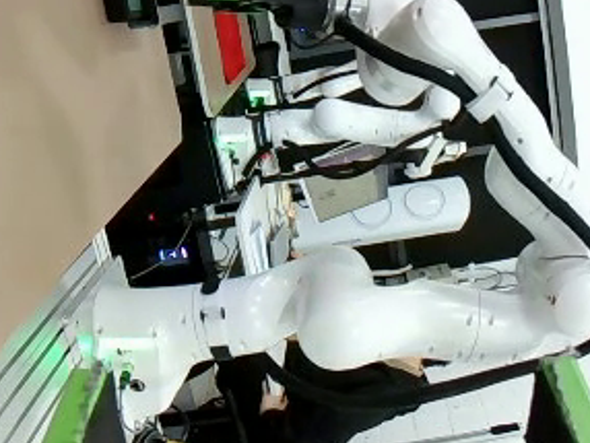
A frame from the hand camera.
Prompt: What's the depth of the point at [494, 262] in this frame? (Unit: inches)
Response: Looks like 206.9 in.

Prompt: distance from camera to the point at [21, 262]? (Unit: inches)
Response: It's 21.5 in away.

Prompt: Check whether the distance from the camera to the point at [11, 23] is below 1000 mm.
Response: yes

